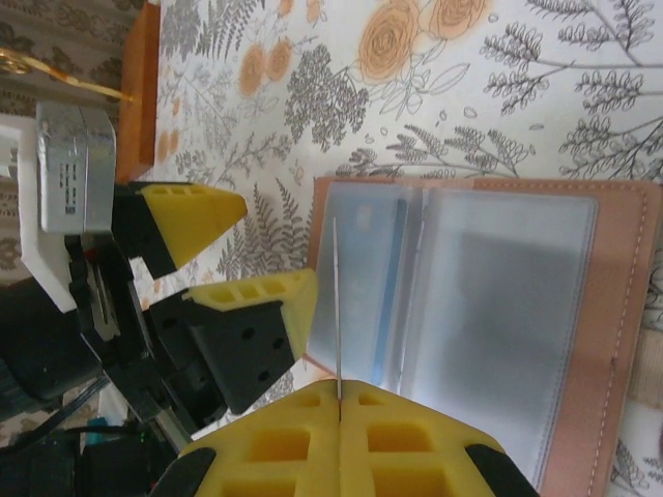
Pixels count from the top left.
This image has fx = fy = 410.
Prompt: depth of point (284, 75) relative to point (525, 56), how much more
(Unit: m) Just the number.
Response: 0.128

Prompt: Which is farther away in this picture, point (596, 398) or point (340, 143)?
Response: point (340, 143)

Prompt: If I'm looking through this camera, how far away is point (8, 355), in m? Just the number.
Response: 0.163

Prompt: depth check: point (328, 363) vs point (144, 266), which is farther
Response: point (144, 266)

